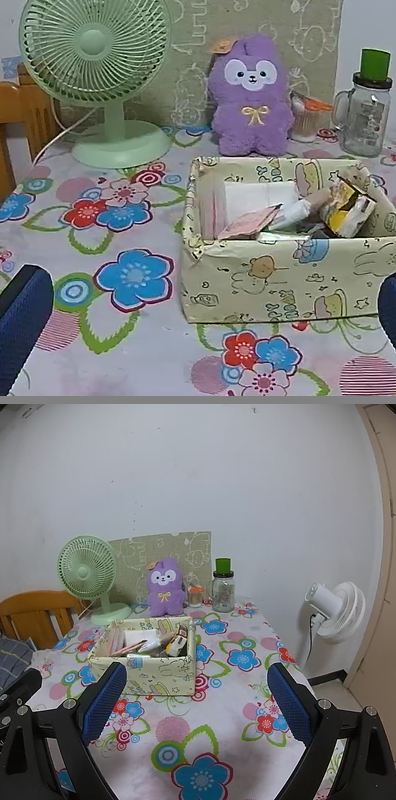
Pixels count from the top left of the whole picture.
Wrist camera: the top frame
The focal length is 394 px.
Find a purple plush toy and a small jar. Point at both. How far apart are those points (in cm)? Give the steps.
Purple plush toy: at (252, 100), depth ≈ 65.3 cm
Small jar: at (310, 119), depth ≈ 71.1 cm
Offset in the image plane ≈ 11.8 cm
Depth offset = 71.1 - 65.3 = 5.8 cm
Total distance = √(offset in the image plane² + depth offset²) = √(11.8² + 5.8²) = 13.1 cm
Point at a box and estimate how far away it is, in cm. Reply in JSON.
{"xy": [291, 273], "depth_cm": 30.7}
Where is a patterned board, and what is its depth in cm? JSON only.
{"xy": [263, 23], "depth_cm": 71.9}
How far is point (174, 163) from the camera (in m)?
0.64
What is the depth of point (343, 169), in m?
0.44
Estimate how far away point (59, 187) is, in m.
0.56
